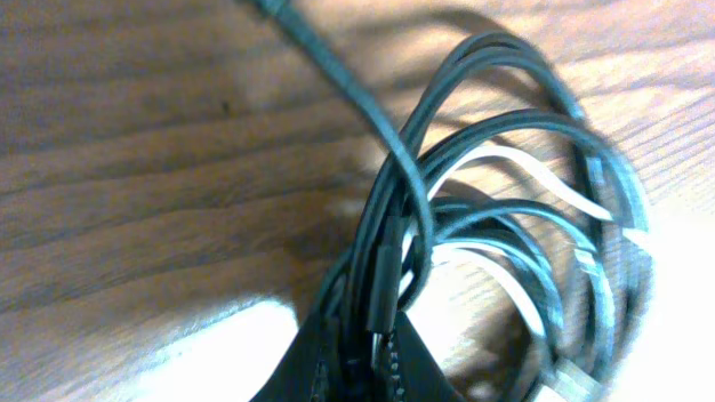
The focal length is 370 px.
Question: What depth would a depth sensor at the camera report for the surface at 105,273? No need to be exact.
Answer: 4 inches.

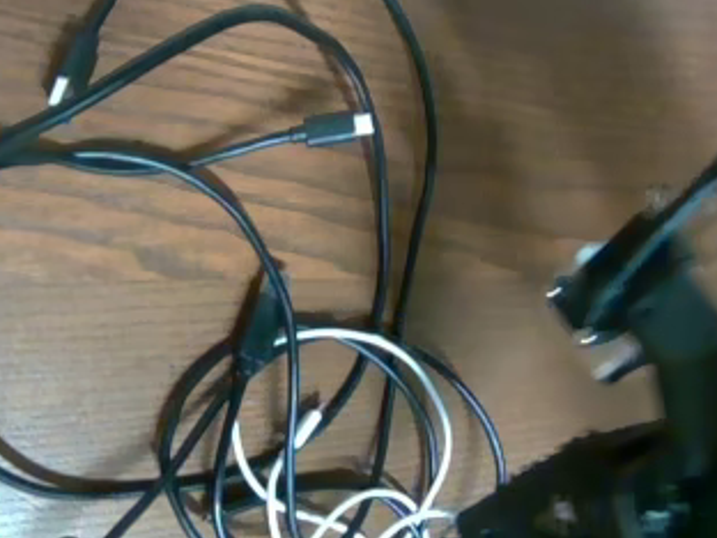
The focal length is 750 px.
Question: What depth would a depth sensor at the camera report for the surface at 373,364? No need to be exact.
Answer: 14 inches.

